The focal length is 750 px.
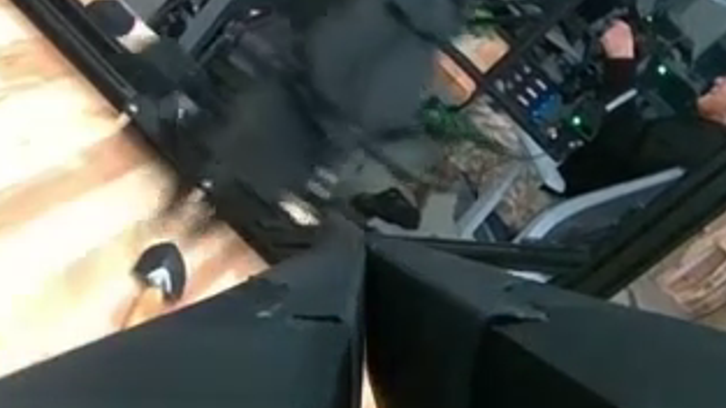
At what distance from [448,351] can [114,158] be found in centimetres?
68.0

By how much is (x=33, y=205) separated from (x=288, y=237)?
276 millimetres

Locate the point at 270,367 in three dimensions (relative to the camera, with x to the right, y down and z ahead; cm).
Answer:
(-0.6, 1.1, 5.2)

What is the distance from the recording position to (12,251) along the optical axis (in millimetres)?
540

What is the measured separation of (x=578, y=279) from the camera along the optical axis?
0.687m

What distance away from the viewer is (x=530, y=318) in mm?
67

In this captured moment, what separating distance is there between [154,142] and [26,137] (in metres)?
0.149

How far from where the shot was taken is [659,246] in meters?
0.659

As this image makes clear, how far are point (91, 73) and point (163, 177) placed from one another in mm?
140

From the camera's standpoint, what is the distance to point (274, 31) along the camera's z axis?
0.409 meters

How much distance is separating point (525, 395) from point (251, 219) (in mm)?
729

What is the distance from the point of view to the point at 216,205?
2.518ft

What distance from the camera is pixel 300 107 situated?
0.414 m

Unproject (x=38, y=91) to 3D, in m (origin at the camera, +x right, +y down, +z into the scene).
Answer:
(-0.309, -0.106, 0.685)

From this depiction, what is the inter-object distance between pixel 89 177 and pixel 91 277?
0.116 metres

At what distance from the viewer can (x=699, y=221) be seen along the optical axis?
64.4 cm

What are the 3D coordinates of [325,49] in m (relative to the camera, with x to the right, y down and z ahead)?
(-0.021, -0.084, 0.403)

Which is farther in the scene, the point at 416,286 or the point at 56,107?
the point at 56,107

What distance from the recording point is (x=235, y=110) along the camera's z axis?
1.359 ft
